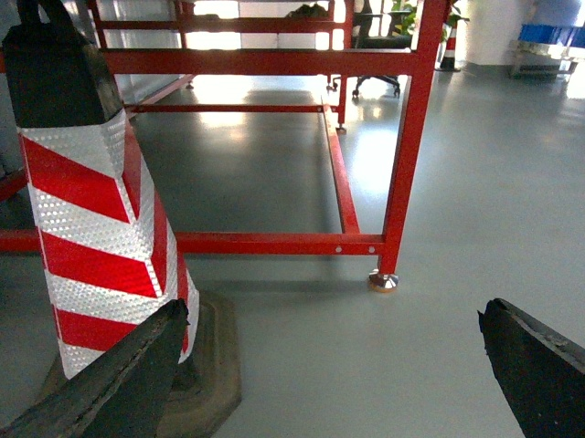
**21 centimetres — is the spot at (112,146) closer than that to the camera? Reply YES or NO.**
NO.

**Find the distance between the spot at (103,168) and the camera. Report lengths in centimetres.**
47.9 centimetres.

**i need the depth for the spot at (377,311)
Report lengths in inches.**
34.7 inches.

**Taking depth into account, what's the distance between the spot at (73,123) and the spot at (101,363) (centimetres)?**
47.6 centimetres.

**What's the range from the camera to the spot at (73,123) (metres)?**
0.452 metres.

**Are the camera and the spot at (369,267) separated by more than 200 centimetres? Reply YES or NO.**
NO.

